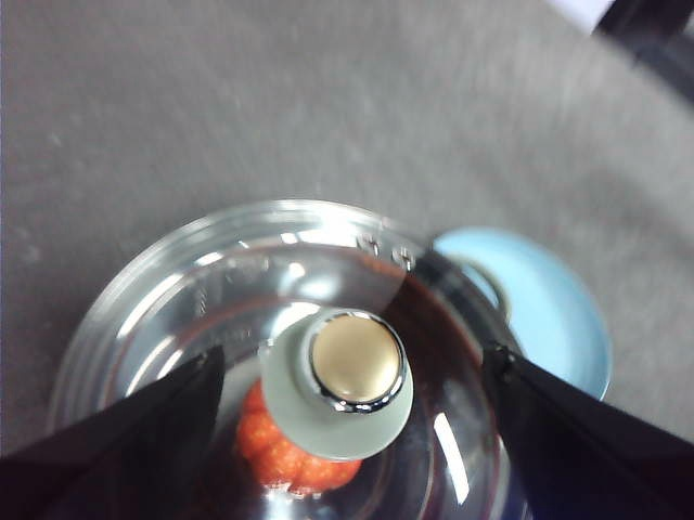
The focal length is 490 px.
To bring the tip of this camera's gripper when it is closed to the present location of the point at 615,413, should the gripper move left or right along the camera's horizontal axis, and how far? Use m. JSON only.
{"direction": "right", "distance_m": 0.048}

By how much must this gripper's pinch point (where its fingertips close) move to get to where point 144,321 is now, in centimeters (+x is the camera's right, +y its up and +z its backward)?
(-11.5, -0.6, -13.6)

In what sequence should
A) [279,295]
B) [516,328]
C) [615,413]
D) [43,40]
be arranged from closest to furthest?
[615,413] → [279,295] → [516,328] → [43,40]

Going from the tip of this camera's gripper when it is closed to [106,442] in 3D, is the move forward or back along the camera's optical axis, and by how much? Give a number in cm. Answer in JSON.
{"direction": "back", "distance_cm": 5.0}

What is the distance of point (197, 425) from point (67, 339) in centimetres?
31.0

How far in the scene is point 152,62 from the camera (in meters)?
0.544

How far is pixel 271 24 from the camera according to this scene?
2.109 feet

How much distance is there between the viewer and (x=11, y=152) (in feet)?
1.434

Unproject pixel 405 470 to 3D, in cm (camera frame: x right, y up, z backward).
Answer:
(3.1, -13.2, -31.1)

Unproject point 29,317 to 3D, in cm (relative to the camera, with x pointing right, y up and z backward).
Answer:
(-24.1, -4.3, -36.7)

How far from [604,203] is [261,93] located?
0.439 meters

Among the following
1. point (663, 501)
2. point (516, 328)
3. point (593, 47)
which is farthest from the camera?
point (593, 47)

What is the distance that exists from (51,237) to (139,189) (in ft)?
0.272

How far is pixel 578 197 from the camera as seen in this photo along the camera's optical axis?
61.3cm

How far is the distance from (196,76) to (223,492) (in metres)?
0.444

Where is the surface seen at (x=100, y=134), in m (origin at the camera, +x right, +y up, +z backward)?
(-0.243, 0.120, -0.472)

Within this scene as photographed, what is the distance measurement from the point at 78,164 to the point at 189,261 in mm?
244

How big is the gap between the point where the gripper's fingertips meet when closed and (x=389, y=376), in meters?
0.075

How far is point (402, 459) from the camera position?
0.314m

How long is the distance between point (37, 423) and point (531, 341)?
1.308ft

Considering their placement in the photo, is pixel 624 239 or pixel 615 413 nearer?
pixel 615 413

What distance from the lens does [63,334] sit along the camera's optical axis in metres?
0.367

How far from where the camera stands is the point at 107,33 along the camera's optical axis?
1.806 feet

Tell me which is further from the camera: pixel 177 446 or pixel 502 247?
pixel 502 247

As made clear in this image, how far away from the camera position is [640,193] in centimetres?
65.3

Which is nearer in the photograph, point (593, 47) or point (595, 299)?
point (595, 299)

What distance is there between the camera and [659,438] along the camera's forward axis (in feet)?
0.271
